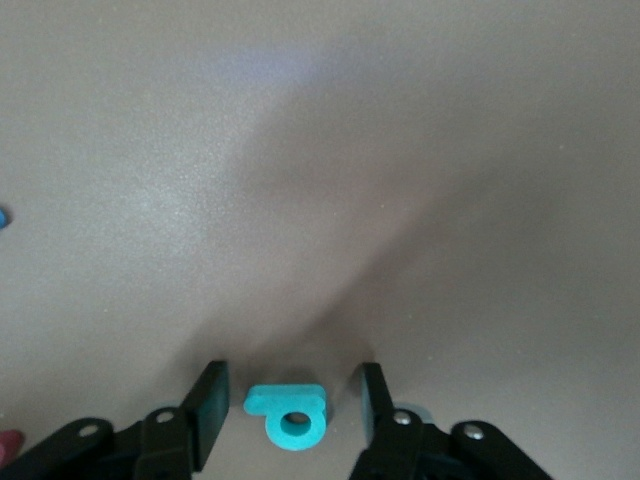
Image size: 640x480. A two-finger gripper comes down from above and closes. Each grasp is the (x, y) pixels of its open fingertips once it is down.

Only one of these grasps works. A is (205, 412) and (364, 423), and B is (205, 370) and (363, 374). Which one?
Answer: A

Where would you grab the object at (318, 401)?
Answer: [[284, 360], [289, 462]]

